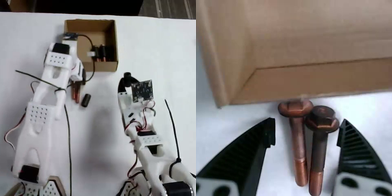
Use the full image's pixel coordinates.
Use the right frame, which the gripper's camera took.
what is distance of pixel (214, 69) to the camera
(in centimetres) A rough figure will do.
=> around 6 cm
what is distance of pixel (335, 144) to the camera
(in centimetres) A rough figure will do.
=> around 14 cm
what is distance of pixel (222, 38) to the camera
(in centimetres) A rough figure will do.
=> around 7 cm
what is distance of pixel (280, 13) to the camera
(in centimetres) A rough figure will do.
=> around 10 cm
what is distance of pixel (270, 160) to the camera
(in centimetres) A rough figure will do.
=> around 14 cm
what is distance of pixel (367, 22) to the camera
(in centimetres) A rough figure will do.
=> around 11 cm
